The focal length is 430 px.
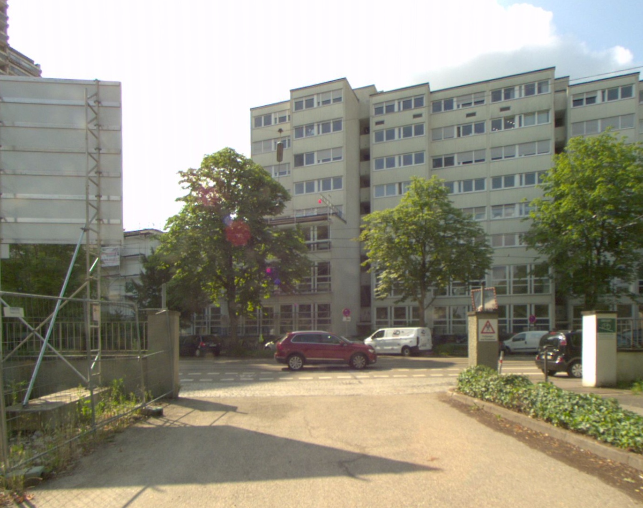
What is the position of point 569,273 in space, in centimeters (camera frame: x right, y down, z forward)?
(2016, 168, 3494)

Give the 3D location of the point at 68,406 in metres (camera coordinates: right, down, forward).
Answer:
(-4.46, 2.67, 7.17)

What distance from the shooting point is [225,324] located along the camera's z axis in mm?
40774

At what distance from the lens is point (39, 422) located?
589 centimetres

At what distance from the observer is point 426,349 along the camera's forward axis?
1035 inches

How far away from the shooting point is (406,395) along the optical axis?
11972 mm

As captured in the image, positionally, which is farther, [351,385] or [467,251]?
[467,251]

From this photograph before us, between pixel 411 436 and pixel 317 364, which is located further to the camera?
pixel 317 364

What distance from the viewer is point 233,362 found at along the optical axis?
22827mm

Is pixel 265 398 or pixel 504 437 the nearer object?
pixel 504 437

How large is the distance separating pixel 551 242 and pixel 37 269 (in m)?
38.0

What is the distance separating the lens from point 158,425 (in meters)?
6.98

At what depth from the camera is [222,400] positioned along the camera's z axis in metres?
9.83

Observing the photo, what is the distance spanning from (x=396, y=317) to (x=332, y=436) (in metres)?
35.5

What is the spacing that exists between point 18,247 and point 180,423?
508 centimetres

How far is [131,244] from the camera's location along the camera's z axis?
44113 mm

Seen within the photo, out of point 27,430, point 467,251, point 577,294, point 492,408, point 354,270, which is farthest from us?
point 354,270

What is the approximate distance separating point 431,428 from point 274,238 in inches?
1023

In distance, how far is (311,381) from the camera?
48.7 ft

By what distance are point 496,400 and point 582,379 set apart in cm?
775

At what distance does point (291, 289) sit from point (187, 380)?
16.8 meters

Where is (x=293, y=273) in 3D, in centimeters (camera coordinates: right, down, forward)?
(-193, 141, 2934)

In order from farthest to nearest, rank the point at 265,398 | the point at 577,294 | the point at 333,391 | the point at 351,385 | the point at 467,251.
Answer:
the point at 577,294, the point at 467,251, the point at 351,385, the point at 333,391, the point at 265,398
